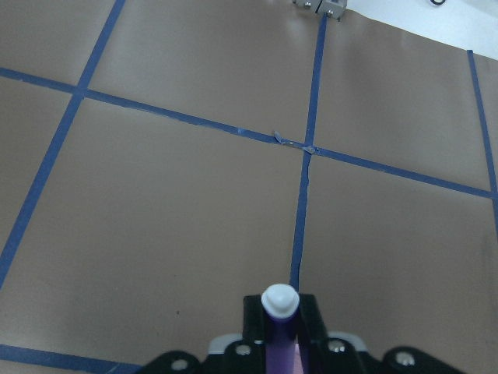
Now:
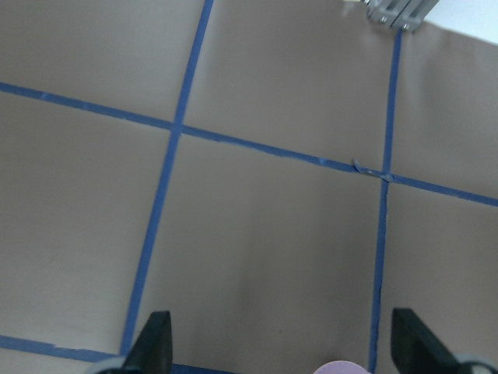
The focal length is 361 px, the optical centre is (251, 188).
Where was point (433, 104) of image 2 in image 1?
[359, 83]
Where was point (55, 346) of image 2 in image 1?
out of view
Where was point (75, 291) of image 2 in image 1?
out of view
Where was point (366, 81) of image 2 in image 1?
[290, 58]
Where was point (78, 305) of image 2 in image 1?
out of view
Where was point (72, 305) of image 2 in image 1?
out of view
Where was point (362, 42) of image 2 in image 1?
[287, 24]
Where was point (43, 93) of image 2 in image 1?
out of view
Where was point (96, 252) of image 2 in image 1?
out of view
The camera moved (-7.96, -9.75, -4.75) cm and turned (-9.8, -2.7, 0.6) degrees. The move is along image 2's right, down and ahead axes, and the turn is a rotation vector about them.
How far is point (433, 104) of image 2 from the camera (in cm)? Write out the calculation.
In image 1: (359, 83)
Lens distortion: small
With the camera's turn undone = (359, 83) rotated by (9.8, 2.7, -0.6) degrees = (385, 8)
Parallax in y = 8 - 104 = -96 px
Pixels from centre = 8 - 188 = -180 px
Depth = (focal length × move down - pixels from centre × move ahead) / parallax = (361 × (-9.75) - (-180) × (-4.75)) / (-96) = (-3519.75 - 855) / (-96) = -4374.75 / (-96) = 45.6 cm
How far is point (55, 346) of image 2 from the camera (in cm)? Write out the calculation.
In image 1: out of view, so can't triangulate
Depth ≈ 35.0 cm
